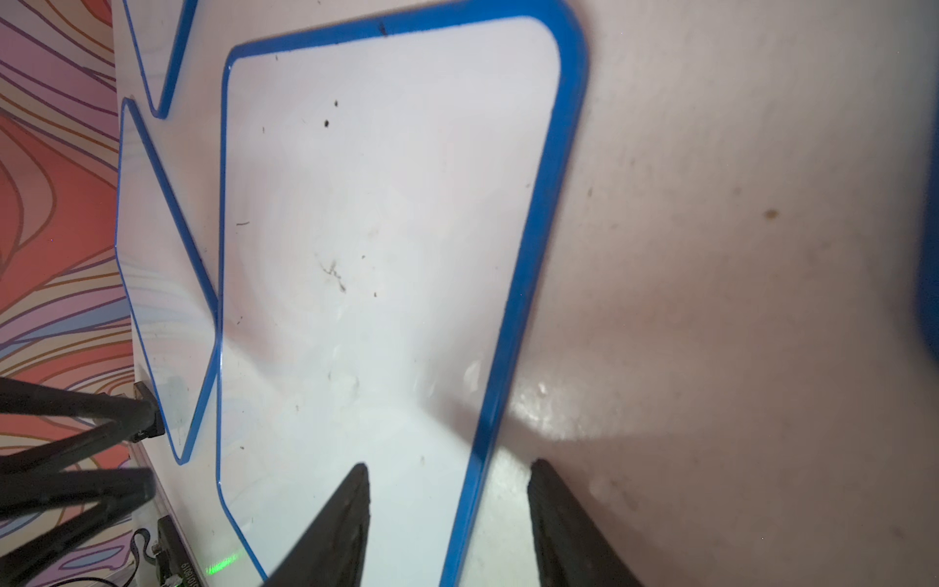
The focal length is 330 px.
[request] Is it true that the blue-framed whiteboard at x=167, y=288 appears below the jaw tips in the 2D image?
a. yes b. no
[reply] b
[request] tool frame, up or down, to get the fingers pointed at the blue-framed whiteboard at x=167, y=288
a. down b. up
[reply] a
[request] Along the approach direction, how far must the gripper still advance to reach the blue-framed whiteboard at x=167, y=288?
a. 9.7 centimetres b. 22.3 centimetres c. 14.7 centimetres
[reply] b
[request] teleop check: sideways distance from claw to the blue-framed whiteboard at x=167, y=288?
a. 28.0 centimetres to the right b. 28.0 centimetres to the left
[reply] b
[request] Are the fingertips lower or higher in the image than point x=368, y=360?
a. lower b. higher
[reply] a
